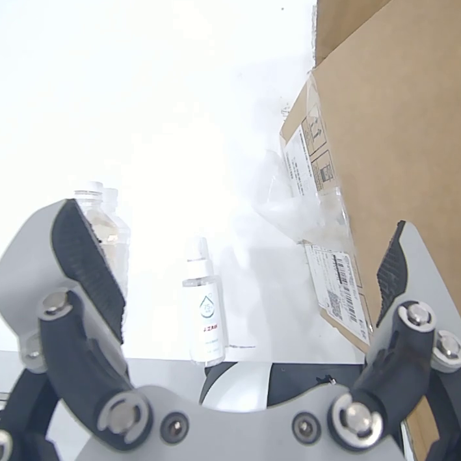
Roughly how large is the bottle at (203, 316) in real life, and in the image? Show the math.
Real size: about 14.1 cm
Edges: (194, 237), (209, 366)
Size in the image = sqrt((209 - 194)^2 + (366 - 237)^2) = 130 px
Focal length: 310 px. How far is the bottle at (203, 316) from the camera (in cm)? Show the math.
Depth = focal length * real size / size in the image = 310 * 14.1 / 130 = 33.6 cm
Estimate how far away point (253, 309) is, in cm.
37.9
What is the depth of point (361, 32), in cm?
19.6
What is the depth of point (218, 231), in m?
0.38
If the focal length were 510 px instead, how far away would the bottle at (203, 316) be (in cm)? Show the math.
Depth = focal length * real size / size in the image = 510 * 14.1 / 130 = 55.3 cm
